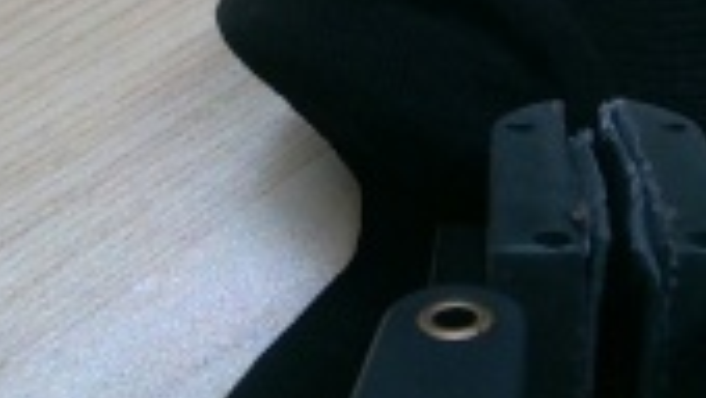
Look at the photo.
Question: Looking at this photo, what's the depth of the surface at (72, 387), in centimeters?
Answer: 13.6 cm or so.

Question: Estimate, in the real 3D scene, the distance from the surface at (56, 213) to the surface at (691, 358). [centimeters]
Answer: Around 10.5 cm.

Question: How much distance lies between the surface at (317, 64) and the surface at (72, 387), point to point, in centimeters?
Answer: Somewhere around 5.7 cm.

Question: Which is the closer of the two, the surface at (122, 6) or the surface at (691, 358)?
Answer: The surface at (691, 358) is closest.

